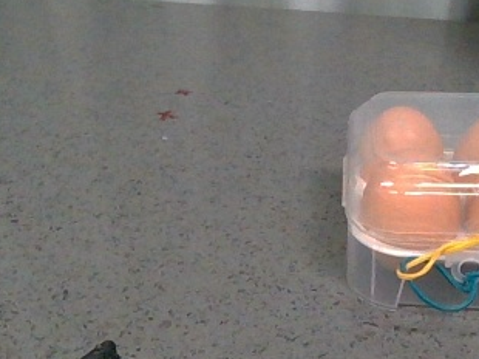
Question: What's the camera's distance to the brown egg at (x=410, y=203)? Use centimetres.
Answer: 24.8 centimetres

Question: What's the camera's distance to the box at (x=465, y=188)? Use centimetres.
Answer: 24.7 centimetres

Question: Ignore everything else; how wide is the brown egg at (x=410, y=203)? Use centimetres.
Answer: 4.0 centimetres

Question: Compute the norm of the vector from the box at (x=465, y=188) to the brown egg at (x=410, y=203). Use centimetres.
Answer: 2.3 centimetres

